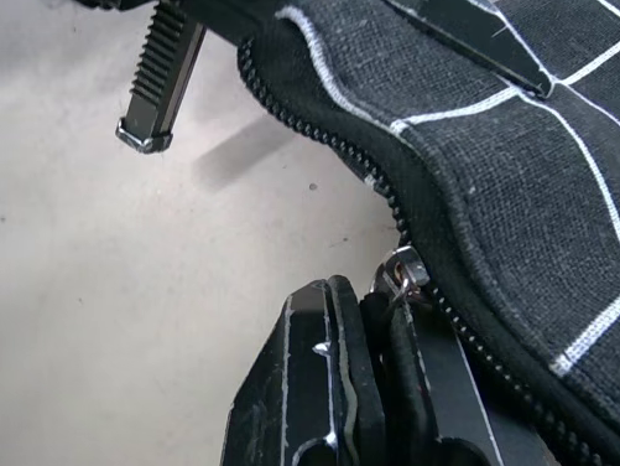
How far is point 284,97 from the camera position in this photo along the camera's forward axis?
0.085 m

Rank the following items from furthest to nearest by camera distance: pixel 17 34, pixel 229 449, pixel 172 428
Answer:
1. pixel 17 34
2. pixel 172 428
3. pixel 229 449

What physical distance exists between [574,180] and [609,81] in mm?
62

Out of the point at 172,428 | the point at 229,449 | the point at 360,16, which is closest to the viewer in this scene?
the point at 229,449

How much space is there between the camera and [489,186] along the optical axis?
76 millimetres

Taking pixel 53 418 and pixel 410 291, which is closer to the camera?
pixel 410 291

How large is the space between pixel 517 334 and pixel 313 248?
3.14 inches

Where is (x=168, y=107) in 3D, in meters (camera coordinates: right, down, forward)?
(-0.036, -0.032, 0.124)

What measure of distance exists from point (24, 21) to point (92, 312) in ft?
0.431

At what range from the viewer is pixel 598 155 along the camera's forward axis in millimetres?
88

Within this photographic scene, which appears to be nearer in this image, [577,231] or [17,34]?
[577,231]

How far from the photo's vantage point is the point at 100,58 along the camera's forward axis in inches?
7.14

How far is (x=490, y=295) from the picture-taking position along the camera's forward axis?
6.7cm

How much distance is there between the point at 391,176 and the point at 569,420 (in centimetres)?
4.2

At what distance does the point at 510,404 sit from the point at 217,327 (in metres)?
0.094

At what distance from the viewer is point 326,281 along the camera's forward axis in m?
0.088

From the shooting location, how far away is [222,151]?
0.512ft

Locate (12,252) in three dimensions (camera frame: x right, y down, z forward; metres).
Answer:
(-0.103, 0.007, 0.168)

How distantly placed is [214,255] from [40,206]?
0.072 metres

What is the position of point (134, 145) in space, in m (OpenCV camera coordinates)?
(-0.046, -0.023, 0.127)

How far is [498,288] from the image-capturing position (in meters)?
0.066

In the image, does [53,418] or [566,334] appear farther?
[53,418]

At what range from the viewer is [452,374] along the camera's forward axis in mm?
64
